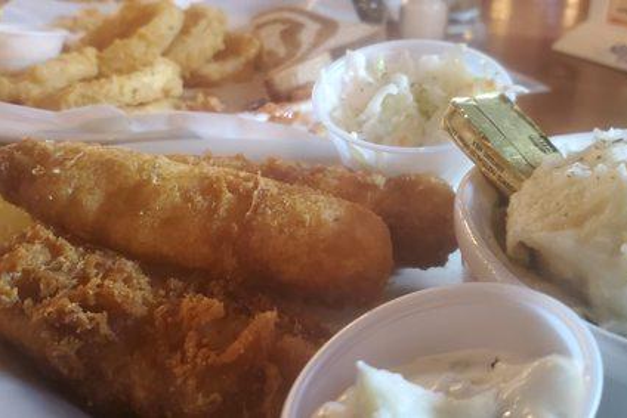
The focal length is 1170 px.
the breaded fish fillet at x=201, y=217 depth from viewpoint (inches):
14.3
